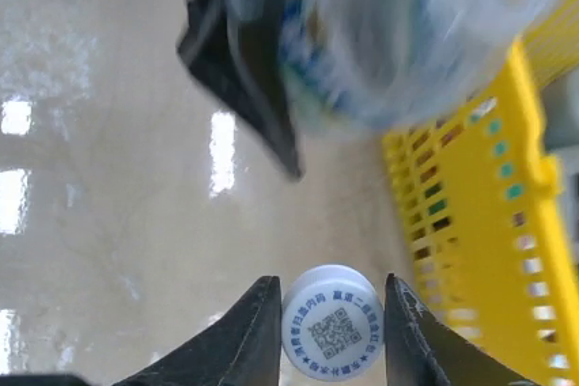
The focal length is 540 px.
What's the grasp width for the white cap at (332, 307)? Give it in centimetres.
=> 2.0 centimetres
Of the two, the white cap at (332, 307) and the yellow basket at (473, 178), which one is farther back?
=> The yellow basket
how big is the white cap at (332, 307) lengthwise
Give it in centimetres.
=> 3.0 centimetres
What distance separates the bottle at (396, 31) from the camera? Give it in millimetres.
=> 171 millimetres
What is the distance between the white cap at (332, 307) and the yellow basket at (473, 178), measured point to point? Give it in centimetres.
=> 28.0 centimetres
